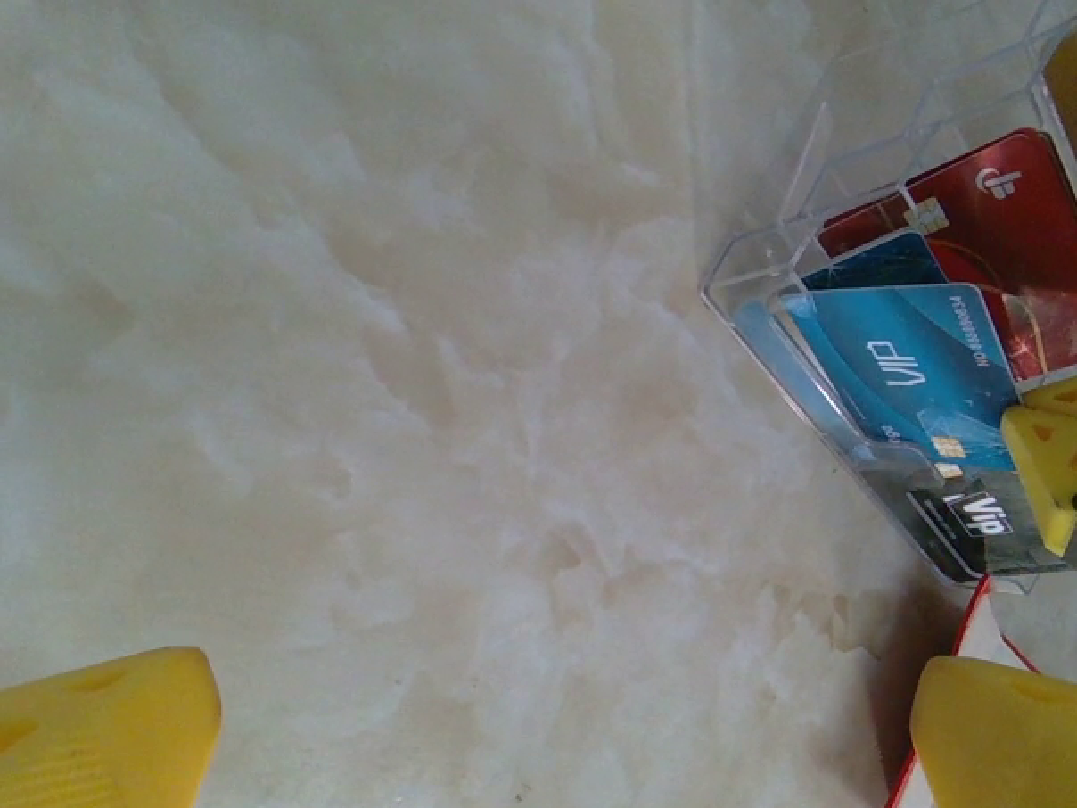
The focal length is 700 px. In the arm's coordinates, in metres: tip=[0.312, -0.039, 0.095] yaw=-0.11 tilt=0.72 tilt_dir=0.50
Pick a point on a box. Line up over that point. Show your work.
Box: at (767, 268)
Where the gripper would land: (356, 563)
Gap right in the image ≈ 0.111 m
Gap up in the image ≈ 0.075 m
Image right, in the arm's axes = (cos(yaw), sin(yaw)) = (cos(-0.11), sin(-0.11)) = (0.994, -0.110)
Image up, in the arm's axes = (-sin(yaw), cos(yaw)) = (0.110, 0.994)
Move = gap right × image right + gap up × image up = 0.111 × (0.994, -0.110) + 0.075 × (0.110, 0.994) = (0.119, 0.062) m
Target = tip + move = (0.312, -0.039) + (0.119, 0.062) = (0.431, 0.023) m
Distance to move = √(0.119² + 0.062²) = 0.134 m
Already lined up (within 0.02 m)? 0.134 ≥ 0.02, so no
